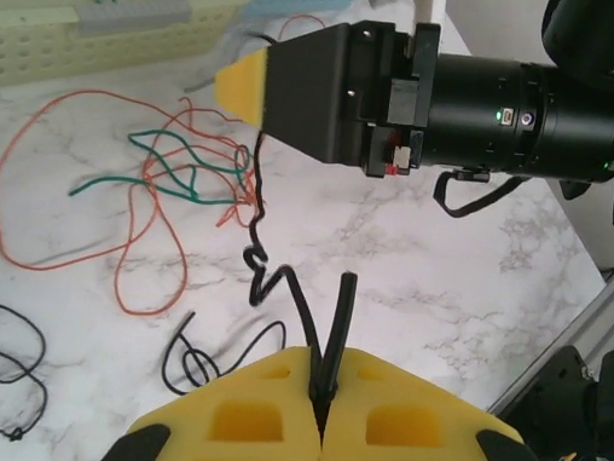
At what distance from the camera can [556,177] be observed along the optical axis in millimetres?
217

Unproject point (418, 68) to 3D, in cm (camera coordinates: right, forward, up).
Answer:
(4.5, 18.7, 6.5)

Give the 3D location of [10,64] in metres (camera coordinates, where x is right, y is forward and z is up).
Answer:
(-0.197, 0.315, 0.110)

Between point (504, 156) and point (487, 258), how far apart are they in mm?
337

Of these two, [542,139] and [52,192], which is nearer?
[542,139]

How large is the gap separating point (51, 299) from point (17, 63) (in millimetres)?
159

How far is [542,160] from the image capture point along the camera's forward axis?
0.21 metres

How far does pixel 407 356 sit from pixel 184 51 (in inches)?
13.09

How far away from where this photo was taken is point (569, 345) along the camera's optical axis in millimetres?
527

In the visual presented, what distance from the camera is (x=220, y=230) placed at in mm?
380

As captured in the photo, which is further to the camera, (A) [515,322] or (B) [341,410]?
(A) [515,322]

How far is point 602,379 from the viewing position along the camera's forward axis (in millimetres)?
393

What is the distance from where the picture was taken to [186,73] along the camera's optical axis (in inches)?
16.45

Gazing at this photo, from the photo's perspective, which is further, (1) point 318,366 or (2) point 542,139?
(2) point 542,139

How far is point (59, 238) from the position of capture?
321 mm

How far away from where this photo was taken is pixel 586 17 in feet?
0.56

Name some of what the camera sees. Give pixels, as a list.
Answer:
- green cable (175, 179)
- black cable (258, 269)

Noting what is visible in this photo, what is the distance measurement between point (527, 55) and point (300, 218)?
47.3 centimetres
